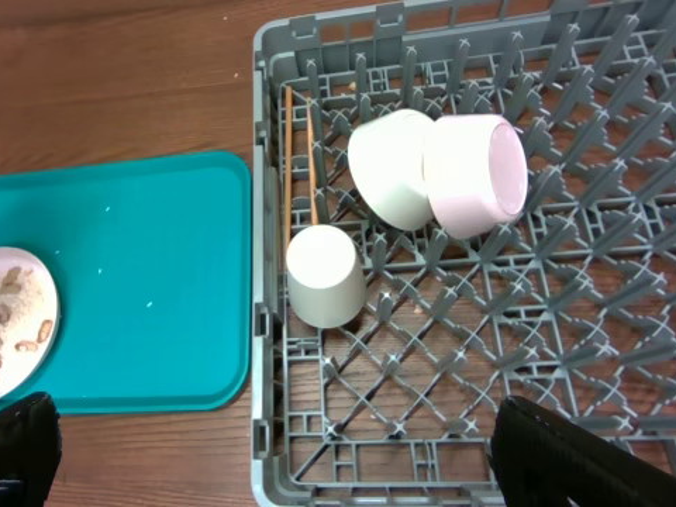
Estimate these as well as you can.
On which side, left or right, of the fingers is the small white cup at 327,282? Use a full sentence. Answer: From the hand's current position, the small white cup at 327,282 is to the right.
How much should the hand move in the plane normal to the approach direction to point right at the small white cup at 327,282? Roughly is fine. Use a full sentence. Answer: To center the small white cup at 327,282 on the tool axis, the gripper moves 4 cm right and 10 cm down.
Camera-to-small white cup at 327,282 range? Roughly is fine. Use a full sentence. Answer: The small white cup at 327,282 appears at a camera distance of 36 cm.
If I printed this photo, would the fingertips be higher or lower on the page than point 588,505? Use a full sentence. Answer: In the photo, the fingertips appear higher than point 588,505.
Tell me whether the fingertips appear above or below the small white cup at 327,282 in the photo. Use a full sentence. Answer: The fingertips appear below the small white cup at 327,282 in the photo.
